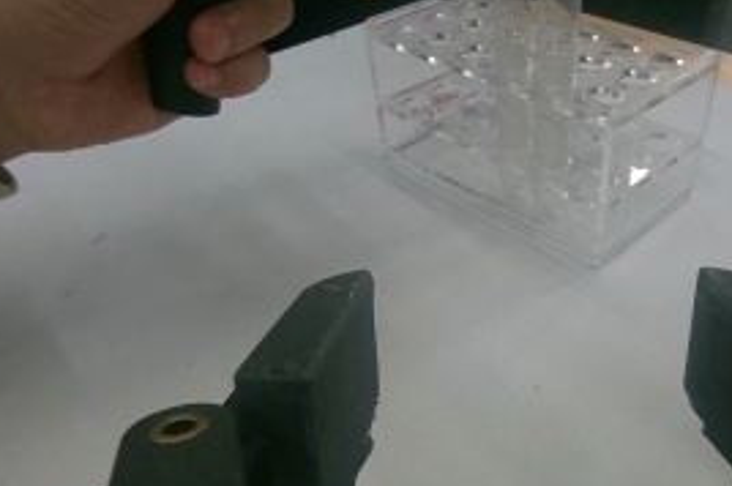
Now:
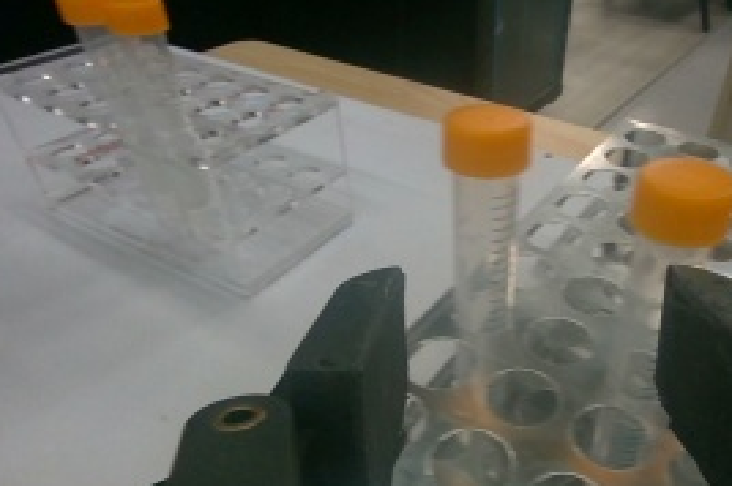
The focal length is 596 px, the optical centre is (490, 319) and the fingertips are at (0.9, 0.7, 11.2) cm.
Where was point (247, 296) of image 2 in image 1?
[595, 267]
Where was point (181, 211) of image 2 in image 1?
[532, 170]
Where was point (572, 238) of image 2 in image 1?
out of view
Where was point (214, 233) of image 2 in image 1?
[566, 196]
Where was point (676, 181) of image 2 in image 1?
out of view
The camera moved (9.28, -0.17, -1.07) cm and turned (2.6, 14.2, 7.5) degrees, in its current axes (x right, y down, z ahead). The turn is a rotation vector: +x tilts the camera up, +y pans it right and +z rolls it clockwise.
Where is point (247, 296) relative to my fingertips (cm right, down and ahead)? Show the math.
In image 1: (595, 267)
Lens distortion: small
Corrected for the turn = (595, 267) rotated by (-2.6, -14.2, -7.5) degrees = (441, 291)
Shift in x = 441 - 247 = 194 px
Pixels from centre = 441 - 490 = -49 px
Depth = (focal length * move right - pixels from centre * move ahead) / shift = (596 * 9.28 - (-49) * (-1.07)) / 194 = (5530.88 - 52.43) / 194 = 5478.45 / 194 = 28.2 cm
Right of the camera = (x - centre x) * depth / focal length = (247 - 490) * 28.2 / 596 = -11.5 cm
Down from the camera = (y - centre y) * depth / focal length = (296 - 319) * 28.2 / 596 = -1.1 cm
From the fingertips = (right, down, depth) - fingertips = (-11.5, -1.1, 28.2) - (0.9, 0.7, 11.2) = (-12.4, -1.8, 17.0) cm
Between the fingers? no
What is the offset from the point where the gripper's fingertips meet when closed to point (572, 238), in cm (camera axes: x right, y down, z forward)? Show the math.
In image 1: out of view, so can't triangulate
Depth by eye ~ 20.2 cm
Right of the camera = (x - centre x) * depth / focal length = (572 - 490) * 20.2 / 596 = 2.8 cm
Down from the camera = (y - centre y) * depth / focal length = (238 - 319) * 20.2 / 596 = -2.7 cm
From the fingertips = (right, down, depth) - fingertips = (2.8, -2.7, 20.2) - (0.9, 0.7, 11.2) = (1.9, -3.4, 9.0) cm
Between the fingers? no
